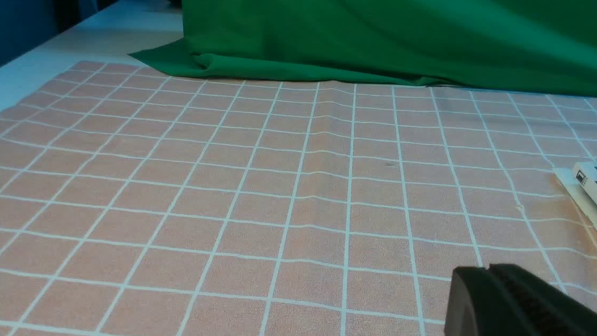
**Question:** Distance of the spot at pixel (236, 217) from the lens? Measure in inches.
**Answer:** 15.0 inches

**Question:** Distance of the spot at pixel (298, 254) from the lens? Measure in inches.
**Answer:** 13.7 inches

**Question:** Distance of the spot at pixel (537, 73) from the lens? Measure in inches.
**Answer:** 23.8 inches

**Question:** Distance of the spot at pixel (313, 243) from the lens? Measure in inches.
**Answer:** 14.1 inches

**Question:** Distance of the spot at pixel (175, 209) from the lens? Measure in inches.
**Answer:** 15.3 inches

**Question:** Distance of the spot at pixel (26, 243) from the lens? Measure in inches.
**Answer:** 13.7 inches

